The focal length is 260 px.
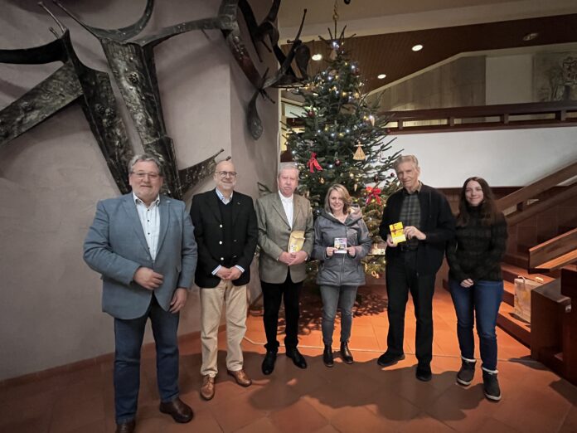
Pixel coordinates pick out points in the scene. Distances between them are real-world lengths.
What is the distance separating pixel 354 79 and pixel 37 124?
3237 mm

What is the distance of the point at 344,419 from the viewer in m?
1.70

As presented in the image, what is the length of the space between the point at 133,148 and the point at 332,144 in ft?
6.99

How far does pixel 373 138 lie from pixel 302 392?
9.27ft

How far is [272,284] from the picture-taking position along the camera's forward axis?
2098 mm

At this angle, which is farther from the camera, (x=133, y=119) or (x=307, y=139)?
(x=307, y=139)

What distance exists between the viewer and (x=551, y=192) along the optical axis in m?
4.45

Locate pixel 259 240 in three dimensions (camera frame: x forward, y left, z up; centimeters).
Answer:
(208, 23, -19)

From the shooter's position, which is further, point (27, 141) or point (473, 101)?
point (473, 101)

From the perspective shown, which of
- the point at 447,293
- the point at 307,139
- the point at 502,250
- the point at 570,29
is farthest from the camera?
the point at 570,29

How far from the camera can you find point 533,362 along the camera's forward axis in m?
2.29

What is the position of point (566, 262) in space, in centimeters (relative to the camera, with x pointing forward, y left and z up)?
(216, -229, -38)

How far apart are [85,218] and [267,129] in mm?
2601

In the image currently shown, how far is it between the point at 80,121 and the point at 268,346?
97.4 inches

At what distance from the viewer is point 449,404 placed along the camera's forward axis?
181 cm

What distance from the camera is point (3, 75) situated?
196 centimetres

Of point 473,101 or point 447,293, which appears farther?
point 473,101

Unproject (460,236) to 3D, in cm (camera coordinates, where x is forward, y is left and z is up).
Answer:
(191, -125, -15)

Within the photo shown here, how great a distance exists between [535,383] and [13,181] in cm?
431

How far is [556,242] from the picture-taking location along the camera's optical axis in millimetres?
2246

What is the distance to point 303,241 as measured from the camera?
2.08 meters

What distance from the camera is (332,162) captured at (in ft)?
10.6

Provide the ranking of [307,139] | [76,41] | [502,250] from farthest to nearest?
[307,139] → [76,41] → [502,250]
